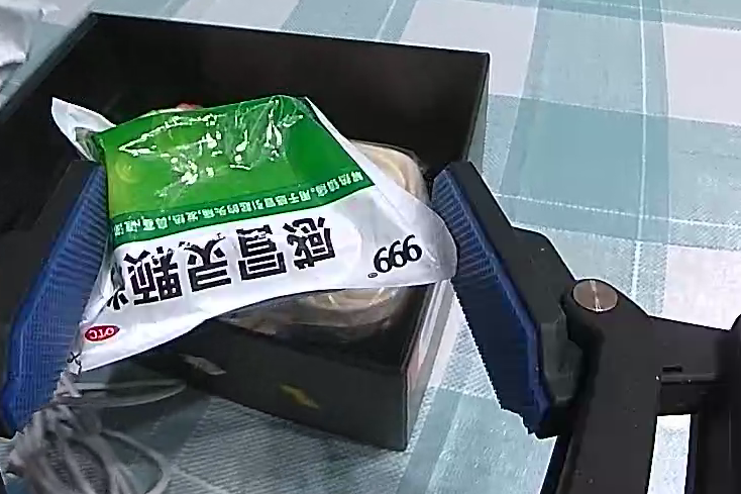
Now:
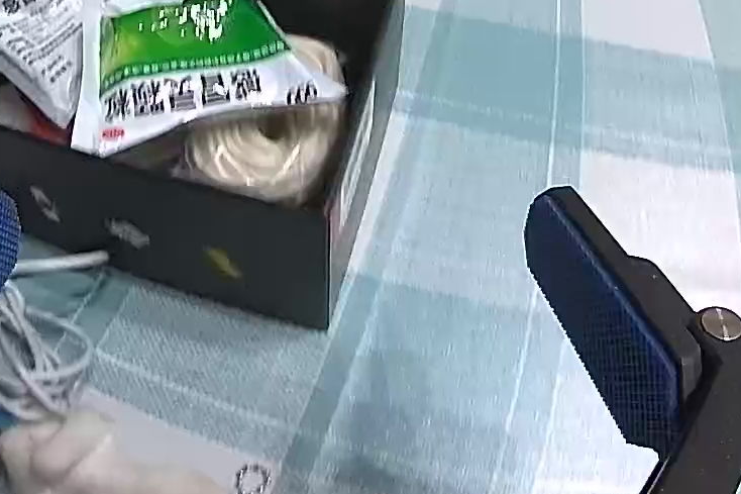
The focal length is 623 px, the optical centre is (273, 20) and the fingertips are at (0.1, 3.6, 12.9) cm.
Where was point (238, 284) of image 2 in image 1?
[316, 413]
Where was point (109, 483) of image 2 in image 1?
out of view
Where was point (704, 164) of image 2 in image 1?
out of view
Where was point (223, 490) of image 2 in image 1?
out of view
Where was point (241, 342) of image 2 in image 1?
[319, 463]
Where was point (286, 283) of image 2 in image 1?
[363, 415]
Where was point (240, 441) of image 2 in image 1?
out of view
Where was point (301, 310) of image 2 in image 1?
[379, 435]
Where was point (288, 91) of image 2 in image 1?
[372, 239]
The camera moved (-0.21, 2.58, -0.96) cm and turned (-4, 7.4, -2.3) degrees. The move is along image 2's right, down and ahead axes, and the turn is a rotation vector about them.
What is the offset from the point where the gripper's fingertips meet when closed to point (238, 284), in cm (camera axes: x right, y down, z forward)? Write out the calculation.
Match in image 1: (316, 413)
Lens distortion: too large to triangulate
Depth: about 18.0 cm
Right of the camera: about -1.1 cm
Down from the camera: about 8.1 cm
Offset = (right, down, depth) - fingertips = (-1.1, 8.1, 18.0) - (0.1, 3.6, 12.9) = (-1.2, 4.5, 5.1) cm
Would closing now pinch that exact spot? no
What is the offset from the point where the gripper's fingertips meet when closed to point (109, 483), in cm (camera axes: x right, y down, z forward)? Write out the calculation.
Match in image 1: out of view, so can't triangulate
Depth: about 12.8 cm
Right of the camera: about -4.4 cm
Down from the camera: about 12.4 cm
Offset = (right, down, depth) - fingertips = (-4.4, 12.4, 12.8) - (0.1, 3.6, 12.9) = (-4.5, 8.8, -0.1) cm
Would closing now pinch that exact spot? no
